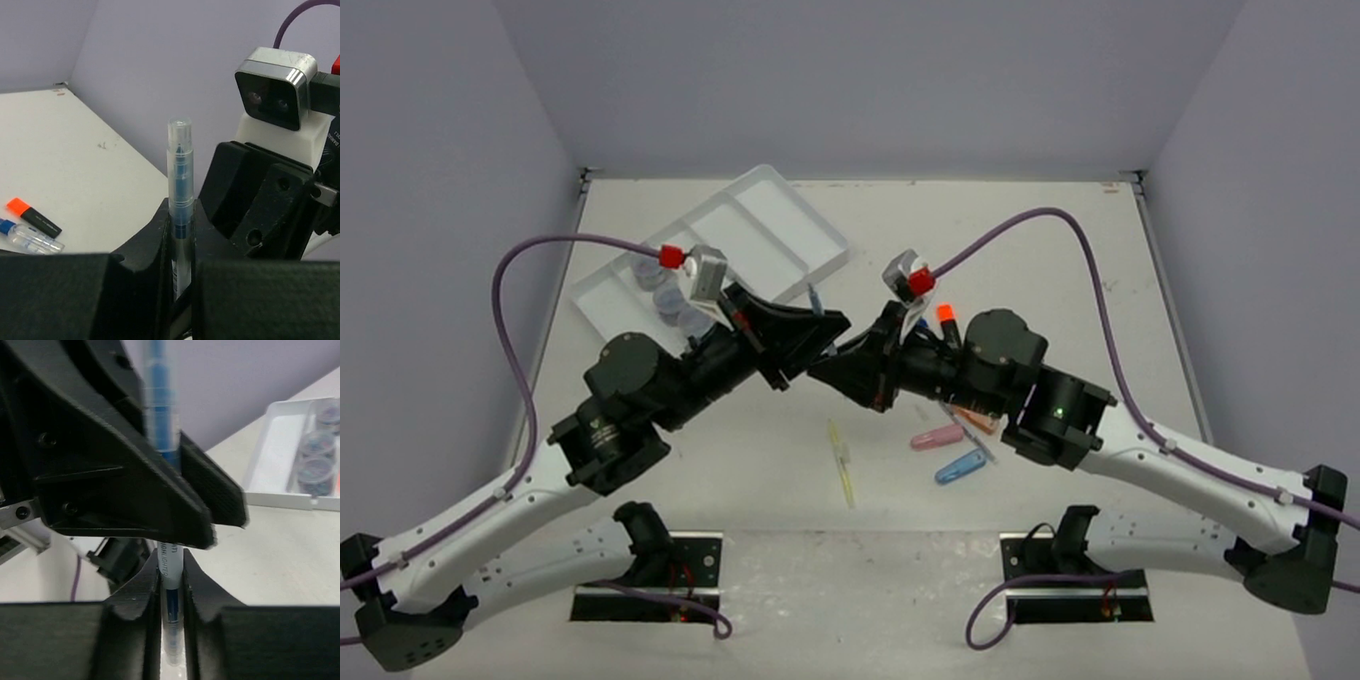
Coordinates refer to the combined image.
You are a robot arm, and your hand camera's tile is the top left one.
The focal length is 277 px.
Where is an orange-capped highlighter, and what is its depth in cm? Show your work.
Location: (33, 216)
Opposite edges: (9, 201), (59, 235)
Size in the image = √((59 - 9)² + (235 - 201)²) = 60 px
Actual size ≈ 10.9 cm
Distance from the camera = focal length · actual size / size in the image = 277 · 10.9 / 60 = 50.3 cm
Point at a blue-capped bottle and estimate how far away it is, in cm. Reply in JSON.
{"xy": [22, 236], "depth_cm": 46.2}
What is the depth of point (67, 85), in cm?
93.1
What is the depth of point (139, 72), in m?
0.826
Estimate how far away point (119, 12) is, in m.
0.793
